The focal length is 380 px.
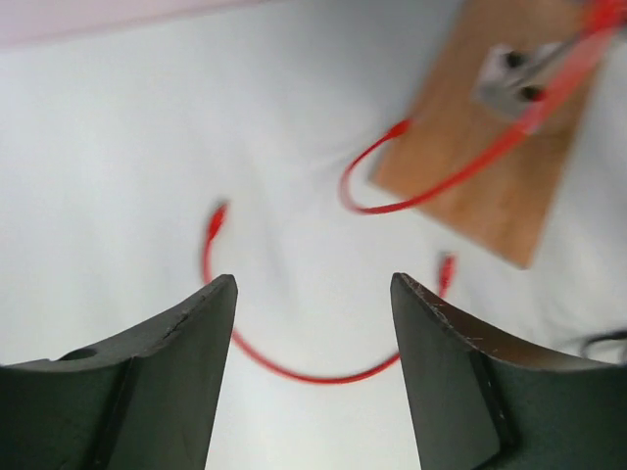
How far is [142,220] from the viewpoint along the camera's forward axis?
1.337 feet

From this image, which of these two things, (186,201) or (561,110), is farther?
(561,110)

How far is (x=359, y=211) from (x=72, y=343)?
32.9cm

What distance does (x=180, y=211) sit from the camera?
1.363 feet

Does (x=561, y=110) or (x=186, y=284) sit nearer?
(x=186, y=284)

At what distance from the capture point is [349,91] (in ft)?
1.557

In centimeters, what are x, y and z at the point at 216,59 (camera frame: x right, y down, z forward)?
(-12.1, -21.4, 45.5)

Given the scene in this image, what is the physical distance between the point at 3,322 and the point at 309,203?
1.077ft

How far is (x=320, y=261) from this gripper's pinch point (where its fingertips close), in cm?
28.1

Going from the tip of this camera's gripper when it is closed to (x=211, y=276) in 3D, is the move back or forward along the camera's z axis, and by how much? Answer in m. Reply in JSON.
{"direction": "forward", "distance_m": 0.259}

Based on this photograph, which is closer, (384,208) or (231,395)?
(231,395)

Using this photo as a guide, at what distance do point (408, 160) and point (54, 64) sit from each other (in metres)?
0.417

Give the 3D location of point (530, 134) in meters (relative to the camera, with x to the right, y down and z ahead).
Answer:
(0.280, -0.135, 0.497)

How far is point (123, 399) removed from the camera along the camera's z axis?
65 mm

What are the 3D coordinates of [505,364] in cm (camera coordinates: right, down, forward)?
(3.1, 2.1, 6.3)

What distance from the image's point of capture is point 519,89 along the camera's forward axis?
0.471 meters

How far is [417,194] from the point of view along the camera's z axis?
0.456 metres

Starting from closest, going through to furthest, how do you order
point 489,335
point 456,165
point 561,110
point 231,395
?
point 489,335 < point 231,395 < point 456,165 < point 561,110

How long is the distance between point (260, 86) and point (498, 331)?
0.434 m

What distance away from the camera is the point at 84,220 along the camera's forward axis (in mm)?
398

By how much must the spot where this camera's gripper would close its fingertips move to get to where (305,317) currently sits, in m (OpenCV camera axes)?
(-0.011, 0.069, 0.267)

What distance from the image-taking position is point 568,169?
1.655 ft

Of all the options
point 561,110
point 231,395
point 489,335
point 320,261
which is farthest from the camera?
point 561,110

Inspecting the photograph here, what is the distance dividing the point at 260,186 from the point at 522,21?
438 mm

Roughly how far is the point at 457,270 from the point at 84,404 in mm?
447

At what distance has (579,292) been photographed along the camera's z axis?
474mm

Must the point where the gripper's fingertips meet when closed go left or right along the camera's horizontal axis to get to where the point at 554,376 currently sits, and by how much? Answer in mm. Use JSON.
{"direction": "right", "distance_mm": 33}
